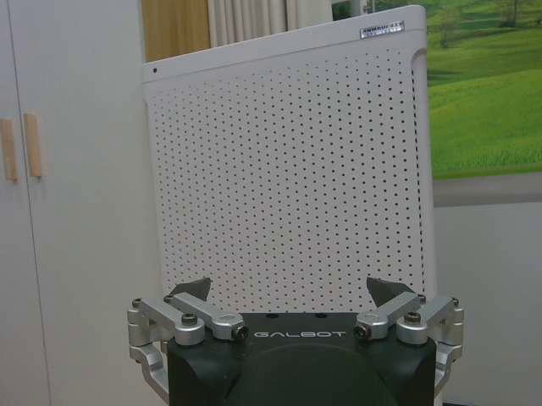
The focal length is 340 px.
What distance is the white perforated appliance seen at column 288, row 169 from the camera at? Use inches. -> About 23.8 inches.
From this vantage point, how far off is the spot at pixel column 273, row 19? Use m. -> About 0.963 meters.
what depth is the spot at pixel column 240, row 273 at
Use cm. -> About 64.9 centimeters.
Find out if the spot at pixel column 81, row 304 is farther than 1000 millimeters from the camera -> No.
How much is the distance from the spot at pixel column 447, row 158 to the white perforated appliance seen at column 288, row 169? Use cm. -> About 64.4 centimeters.
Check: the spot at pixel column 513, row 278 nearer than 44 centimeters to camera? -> No.
